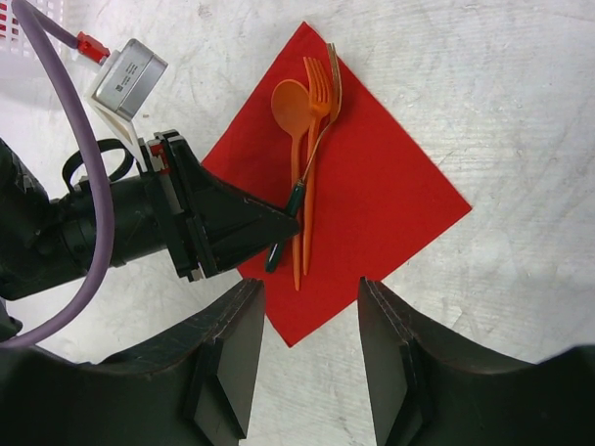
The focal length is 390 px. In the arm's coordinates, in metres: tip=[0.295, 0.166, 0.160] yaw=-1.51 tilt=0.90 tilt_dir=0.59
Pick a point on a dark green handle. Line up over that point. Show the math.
Dark green handle: at (294, 202)
Where the gripper would land: (421, 237)
Gap right in the picture ≈ -0.101 m
Gap up in the picture ≈ 0.022 m
Picture right, in the arm's axes = (cos(yaw), sin(yaw)) = (cos(-1.51), sin(-1.51)) = (0.061, -0.998)
Picture up, in the arm's axes = (-sin(yaw), cos(yaw)) = (0.998, 0.061)
Move = gap right · picture right + gap up · picture up = -0.101 · (0.061, -0.998) + 0.022 · (0.998, 0.061) = (0.016, 0.102) m
Goal = tip + move = (0.295, 0.166) + (0.016, 0.102) = (0.311, 0.268) m
Length of the move = √(0.016² + 0.102²) = 0.103 m
Lined up to begin with (within 0.02 m)? 0.103 ≥ 0.02, so no
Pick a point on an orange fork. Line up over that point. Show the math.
Orange fork: at (315, 78)
Where the gripper would land: (421, 237)
Gap right in the picture ≈ -0.079 m
Gap up in the picture ≈ 0.117 m
Picture right, in the arm's axes = (cos(yaw), sin(yaw)) = (cos(-1.51), sin(-1.51)) = (0.061, -0.998)
Picture up, in the arm's axes = (-sin(yaw), cos(yaw)) = (0.998, 0.061)
Move = gap right · picture right + gap up · picture up = -0.079 · (0.061, -0.998) + 0.117 · (0.998, 0.061) = (0.112, 0.086) m
Goal = tip + move = (0.295, 0.166) + (0.112, 0.086) = (0.407, 0.252) m
Length of the move = √(0.112² + 0.086²) = 0.141 m
Lined up to begin with (within 0.02 m)? 0.141 ≥ 0.02, so no
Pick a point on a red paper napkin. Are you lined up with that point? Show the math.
Red paper napkin: at (382, 196)
Where the gripper would land: (421, 237)
Gap right in the picture ≈ -0.031 m
Gap up in the picture ≈ 0.029 m
Picture right, in the arm's axes = (cos(yaw), sin(yaw)) = (cos(-1.51), sin(-1.51)) = (0.061, -0.998)
Picture up, in the arm's axes = (-sin(yaw), cos(yaw)) = (0.998, 0.061)
Move = gap right · picture right + gap up · picture up = -0.031 · (0.061, -0.998) + 0.029 · (0.998, 0.061) = (0.027, 0.033) m
Goal = tip + move = (0.295, 0.166) + (0.027, 0.033) = (0.322, 0.199) m
Length of the move = √(0.027² + 0.033²) = 0.043 m
Lined up (within 0.02 m)? 0.043 ≥ 0.02, so no
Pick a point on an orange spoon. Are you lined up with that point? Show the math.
Orange spoon: at (290, 103)
Where the gripper would land: (421, 237)
Gap right in the picture ≈ -0.108 m
Gap up in the picture ≈ 0.104 m
Picture right, in the arm's axes = (cos(yaw), sin(yaw)) = (cos(-1.51), sin(-1.51)) = (0.061, -0.998)
Picture up, in the arm's axes = (-sin(yaw), cos(yaw)) = (0.998, 0.061)
Move = gap right · picture right + gap up · picture up = -0.108 · (0.061, -0.998) + 0.104 · (0.998, 0.061) = (0.097, 0.114) m
Goal = tip + move = (0.295, 0.166) + (0.097, 0.114) = (0.392, 0.280) m
Length of the move = √(0.097² + 0.114²) = 0.150 m
Lined up (within 0.02 m)? 0.150 ≥ 0.02, so no
